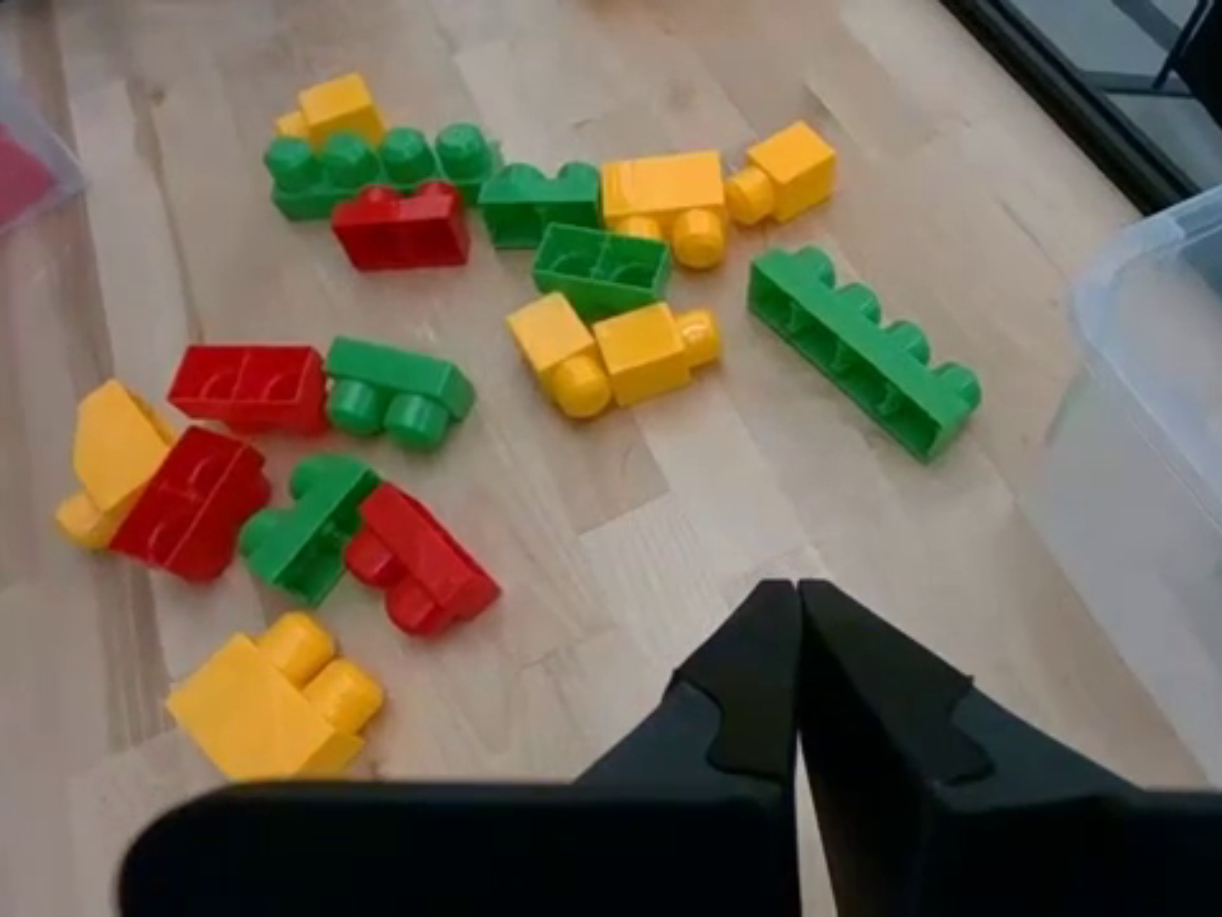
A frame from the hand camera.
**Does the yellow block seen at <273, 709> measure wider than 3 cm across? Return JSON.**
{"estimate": true}

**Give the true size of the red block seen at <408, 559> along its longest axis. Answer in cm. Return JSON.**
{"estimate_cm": 6.4}

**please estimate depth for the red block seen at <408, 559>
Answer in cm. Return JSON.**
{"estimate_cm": 34.4}

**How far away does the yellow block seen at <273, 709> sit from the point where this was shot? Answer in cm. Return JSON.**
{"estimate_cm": 32.0}

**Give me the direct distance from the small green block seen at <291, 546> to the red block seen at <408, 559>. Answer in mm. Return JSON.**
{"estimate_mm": 52}

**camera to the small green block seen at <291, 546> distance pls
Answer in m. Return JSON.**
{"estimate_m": 0.347}

